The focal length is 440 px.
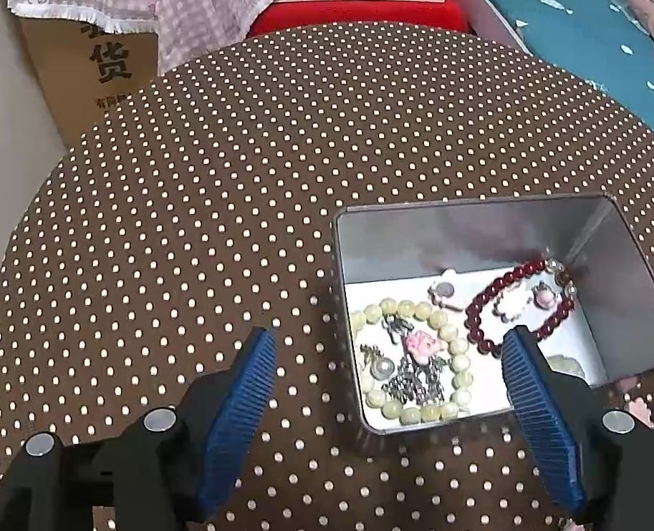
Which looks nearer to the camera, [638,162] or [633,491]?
[633,491]

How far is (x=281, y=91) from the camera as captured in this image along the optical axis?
1.118ft

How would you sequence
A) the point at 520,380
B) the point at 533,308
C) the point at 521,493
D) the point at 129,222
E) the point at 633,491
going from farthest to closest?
the point at 129,222
the point at 533,308
the point at 521,493
the point at 520,380
the point at 633,491

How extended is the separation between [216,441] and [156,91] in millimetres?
347

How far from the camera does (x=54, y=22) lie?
0.74m

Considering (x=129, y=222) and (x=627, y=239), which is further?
(x=129, y=222)

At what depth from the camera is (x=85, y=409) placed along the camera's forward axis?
206 mm

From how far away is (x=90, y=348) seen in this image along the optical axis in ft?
0.73

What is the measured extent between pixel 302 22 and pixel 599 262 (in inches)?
48.62

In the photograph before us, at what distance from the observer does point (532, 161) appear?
300 millimetres

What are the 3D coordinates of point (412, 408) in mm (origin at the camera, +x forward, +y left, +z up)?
(203, -40, -70)

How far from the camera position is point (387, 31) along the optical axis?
1.300 ft

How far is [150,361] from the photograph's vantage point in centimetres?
22.2

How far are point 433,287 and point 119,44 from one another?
928 millimetres

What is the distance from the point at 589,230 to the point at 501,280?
5.7 centimetres

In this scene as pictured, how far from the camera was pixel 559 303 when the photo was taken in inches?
9.12

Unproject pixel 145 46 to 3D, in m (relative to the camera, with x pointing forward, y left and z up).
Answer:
(0.830, 0.415, 0.461)
